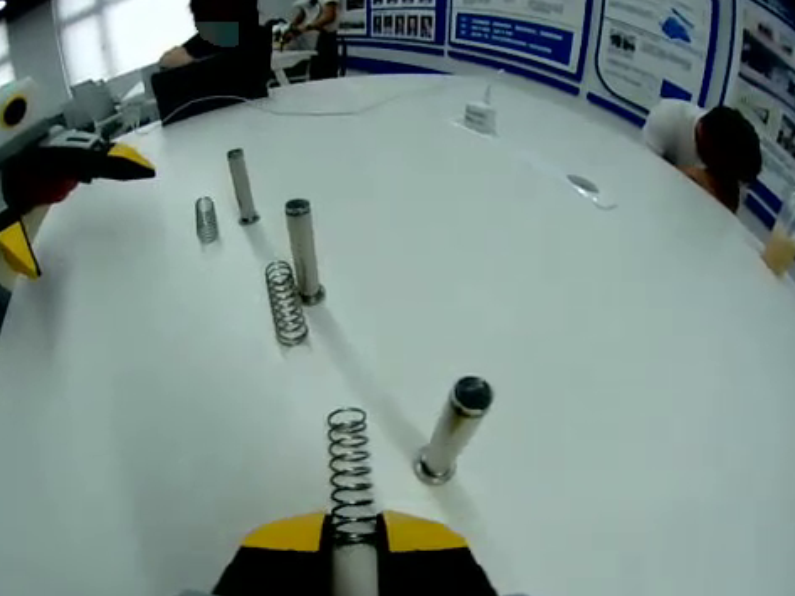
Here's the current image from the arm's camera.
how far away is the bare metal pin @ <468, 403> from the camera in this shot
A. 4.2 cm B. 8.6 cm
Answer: B
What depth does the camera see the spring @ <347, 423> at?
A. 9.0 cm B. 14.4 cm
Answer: B
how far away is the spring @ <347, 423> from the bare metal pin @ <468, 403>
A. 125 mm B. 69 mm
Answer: B
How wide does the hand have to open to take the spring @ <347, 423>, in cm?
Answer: 1.6 cm
